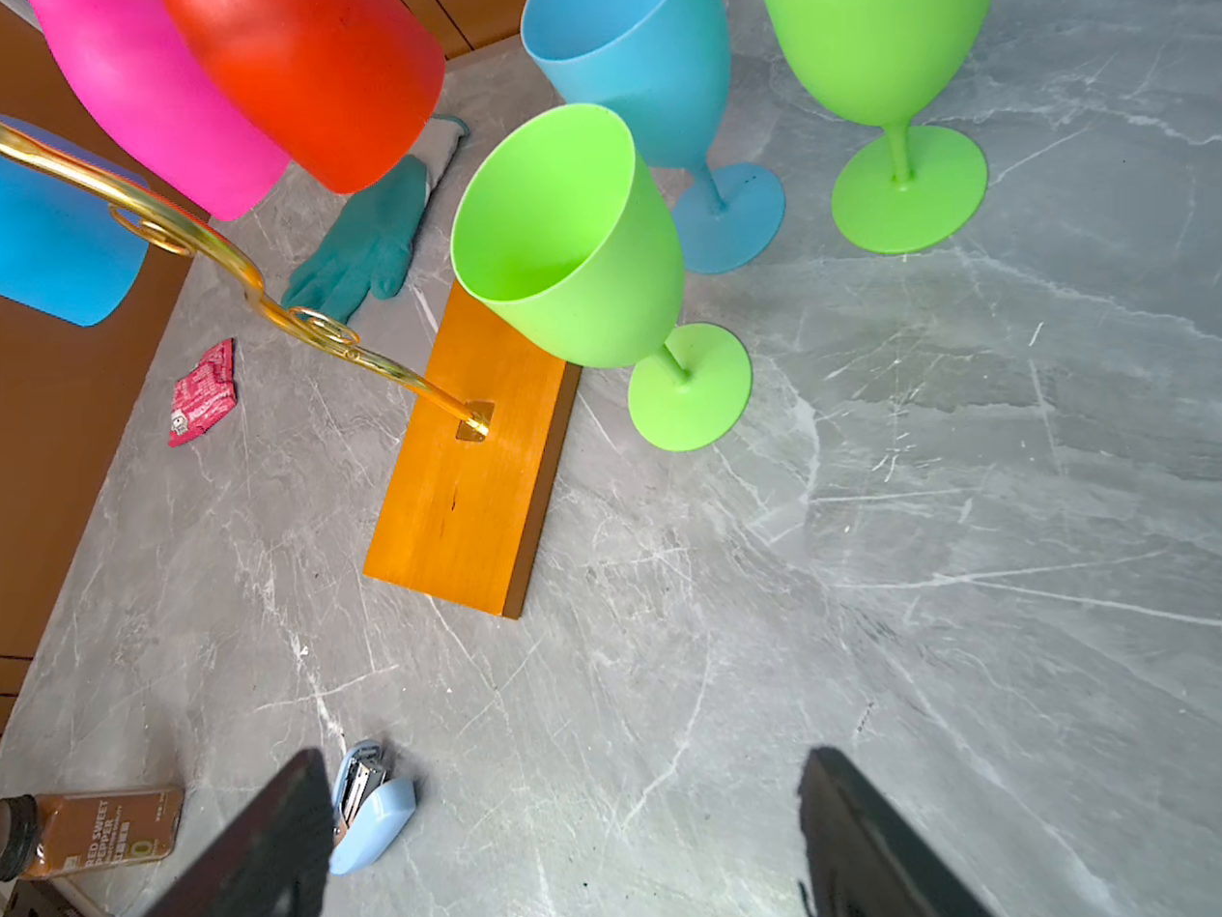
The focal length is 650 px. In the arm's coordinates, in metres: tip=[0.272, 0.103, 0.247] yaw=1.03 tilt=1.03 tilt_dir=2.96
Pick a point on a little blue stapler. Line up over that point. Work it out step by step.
Little blue stapler: pixel (377, 800)
Going straight down, the gripper lands at: (838, 760)
Error right in the image: about -0.239 m
Error up in the image: about -0.016 m
Image right, in the arm's axes = (cos(yaw), sin(yaw)) = (cos(1.03), sin(1.03)) = (0.515, 0.857)
Image up, in the arm's axes = (-sin(yaw), cos(yaw)) = (-0.857, 0.515)
Move = error right * image right + error up * image up = -0.239 * (0.515, 0.857) + (-0.016) * (-0.857, 0.515) = (-0.109, -0.213) m
Target = tip + move = (0.272, 0.103) + (-0.109, -0.213) = (0.163, -0.110) m
Length of the move = sqrt((-0.109)^2 + (-0.213)^2) = 0.239 m
Lined up before the move (within 0.02 m)? 0.239 >= 0.02, so no
